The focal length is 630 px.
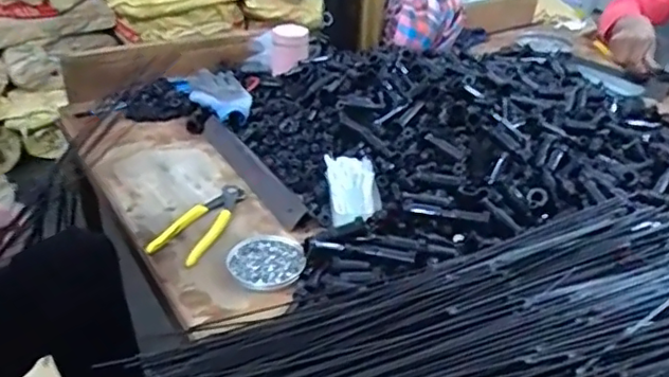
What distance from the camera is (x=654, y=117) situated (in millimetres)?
1055

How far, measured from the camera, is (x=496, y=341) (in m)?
0.558

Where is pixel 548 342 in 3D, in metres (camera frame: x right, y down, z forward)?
(0.187, 0.135, 0.548)

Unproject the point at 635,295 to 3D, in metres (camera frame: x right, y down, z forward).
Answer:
(0.288, 0.103, 0.600)

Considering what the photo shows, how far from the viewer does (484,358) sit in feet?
1.774

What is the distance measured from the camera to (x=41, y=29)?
6.825 feet

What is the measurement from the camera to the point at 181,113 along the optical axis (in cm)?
103.9

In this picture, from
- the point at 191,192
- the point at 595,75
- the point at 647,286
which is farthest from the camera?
the point at 595,75

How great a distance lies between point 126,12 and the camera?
1.984 meters

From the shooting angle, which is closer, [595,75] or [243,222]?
[243,222]

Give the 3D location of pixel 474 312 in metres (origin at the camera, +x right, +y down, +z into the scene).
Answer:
(0.132, 0.117, 0.592)

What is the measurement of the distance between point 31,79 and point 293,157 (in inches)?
61.30

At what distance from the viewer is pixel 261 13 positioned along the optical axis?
2202 mm

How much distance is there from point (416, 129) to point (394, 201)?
0.149m

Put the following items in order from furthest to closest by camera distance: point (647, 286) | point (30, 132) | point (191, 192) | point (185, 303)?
point (30, 132)
point (191, 192)
point (185, 303)
point (647, 286)

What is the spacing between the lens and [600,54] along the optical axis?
1366 millimetres

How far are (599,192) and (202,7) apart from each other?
1.587 metres

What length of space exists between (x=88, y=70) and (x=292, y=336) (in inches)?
27.32

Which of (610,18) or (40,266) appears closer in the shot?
(40,266)

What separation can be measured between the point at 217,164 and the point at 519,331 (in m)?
0.526

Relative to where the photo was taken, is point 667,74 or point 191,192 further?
point 667,74

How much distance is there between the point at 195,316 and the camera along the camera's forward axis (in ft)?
2.174

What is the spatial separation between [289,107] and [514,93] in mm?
351
